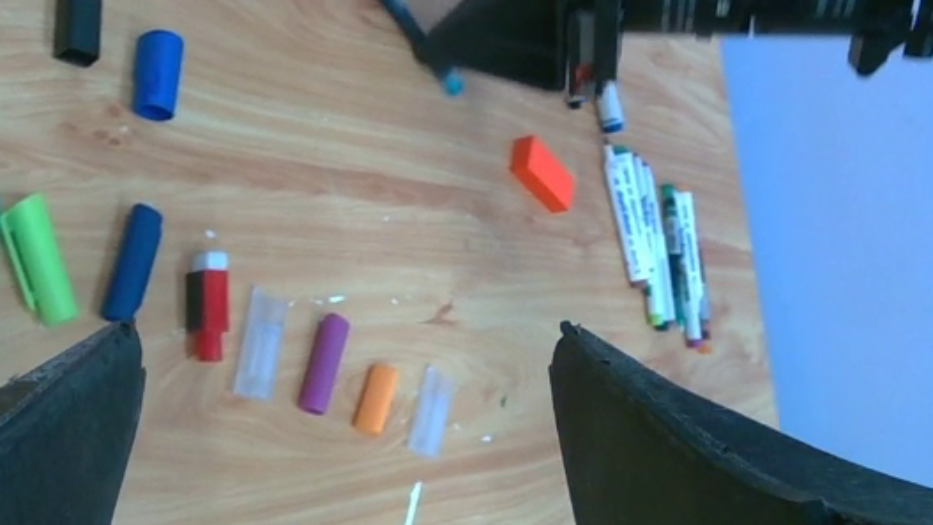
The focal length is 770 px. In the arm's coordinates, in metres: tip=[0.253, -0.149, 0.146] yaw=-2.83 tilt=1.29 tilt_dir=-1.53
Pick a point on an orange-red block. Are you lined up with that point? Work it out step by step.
Orange-red block: at (546, 177)
Going straight down, the gripper lands at: (49, 390)
Offset right in the picture ~ 0.283 m
Offset up in the picture ~ 0.152 m
Picture right, in the arm's axes = (cos(yaw), sin(yaw)) = (cos(-2.83), sin(-2.83)) = (-0.952, -0.307)
Picture up, in the arm's axes = (-sin(yaw), cos(yaw)) = (0.307, -0.952)
Move = offset right * picture right + offset up * picture up = 0.283 * (-0.952, -0.307) + 0.152 * (0.307, -0.952) = (-0.223, -0.232) m
Target = tip + move = (0.253, -0.149) + (-0.223, -0.232) = (0.030, -0.381) m
Length of the move = sqrt((-0.223)**2 + (-0.232)**2) = 0.322 m
Lined up (within 0.02 m)? 0.322 >= 0.02, so no
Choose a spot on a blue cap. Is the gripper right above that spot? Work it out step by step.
Blue cap: at (161, 45)
Going straight down, the gripper lands at: (49, 390)
Offset right in the picture ~ 0.018 m
Offset up in the picture ~ 0.125 m
Picture right, in the arm's axes = (cos(yaw), sin(yaw)) = (cos(-2.83), sin(-2.83)) = (-0.952, -0.307)
Picture up, in the arm's axes = (-sin(yaw), cos(yaw)) = (0.307, -0.952)
Move = offset right * picture right + offset up * picture up = 0.018 * (-0.952, -0.307) + 0.125 * (0.307, -0.952) = (0.021, -0.125) m
Target = tip + move = (0.253, -0.149) + (0.021, -0.125) = (0.274, -0.274) m
Length of the move = sqrt(0.021**2 + (-0.125)**2) = 0.127 m
Lined up (within 0.02 m)? 0.127 >= 0.02, so no
